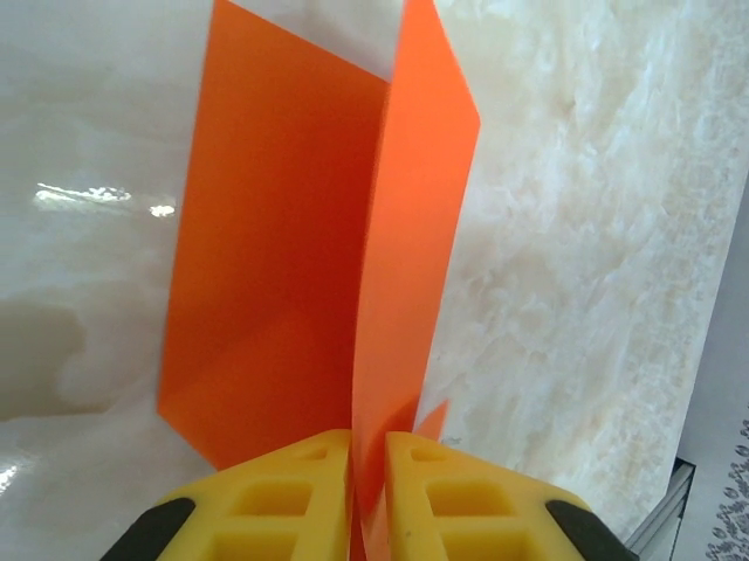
The fingertips would draw level with the orange sheet seen at (275, 257) after a forward move of 4cm.
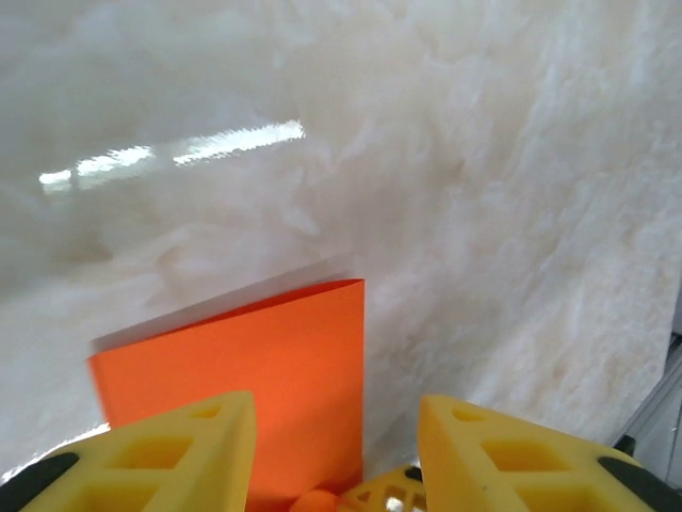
The fingertips would draw level with the paper seen at (266, 363) after a forward move of 5cm.
